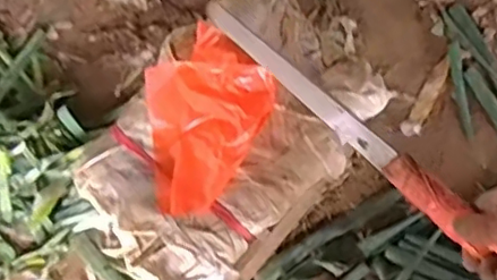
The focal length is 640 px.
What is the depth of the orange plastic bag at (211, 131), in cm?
90.9
